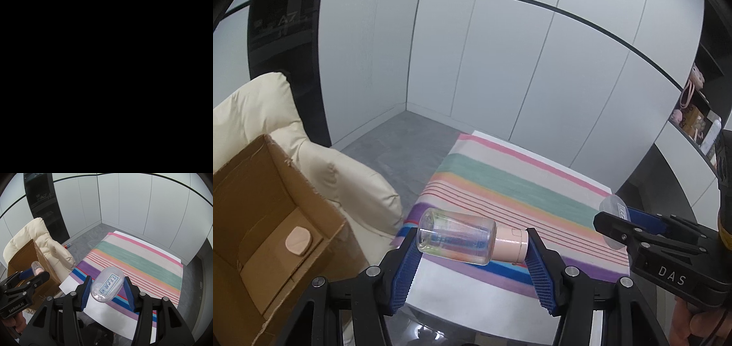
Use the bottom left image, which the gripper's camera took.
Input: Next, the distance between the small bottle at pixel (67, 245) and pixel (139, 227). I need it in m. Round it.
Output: 1.13 m
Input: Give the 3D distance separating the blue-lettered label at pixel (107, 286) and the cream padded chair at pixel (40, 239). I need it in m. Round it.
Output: 0.68 m
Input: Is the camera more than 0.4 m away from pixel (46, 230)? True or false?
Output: True
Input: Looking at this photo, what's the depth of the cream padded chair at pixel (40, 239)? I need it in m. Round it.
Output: 0.49 m
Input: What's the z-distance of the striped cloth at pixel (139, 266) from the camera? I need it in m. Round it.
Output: 0.39 m
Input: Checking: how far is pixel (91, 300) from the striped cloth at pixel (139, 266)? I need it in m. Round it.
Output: 0.29 m
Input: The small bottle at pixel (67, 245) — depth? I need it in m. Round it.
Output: 1.18 m
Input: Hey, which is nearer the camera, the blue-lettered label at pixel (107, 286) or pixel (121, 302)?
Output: The blue-lettered label at pixel (107, 286)
